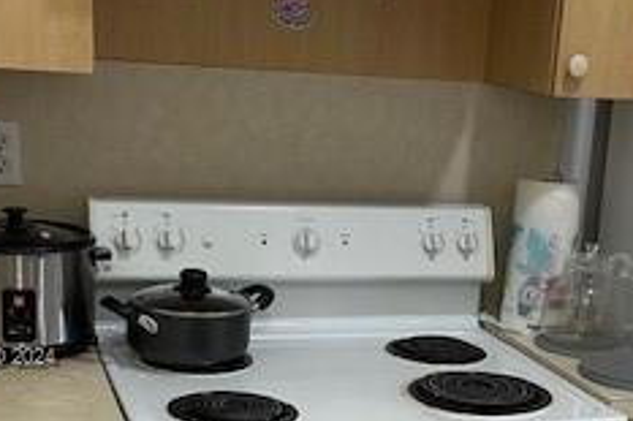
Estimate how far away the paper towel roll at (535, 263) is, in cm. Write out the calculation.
Opposite edges: (551, 181), (531, 328)
True size ≈ 29.1 cm
Apparent size = √((551 - 531)² + (328 - 181)²) = 148 px
Focal length ≈ 1230 px
Depth = focal length × true size / apparent size = 1230 × 29.1 / 148 = 241.8 cm
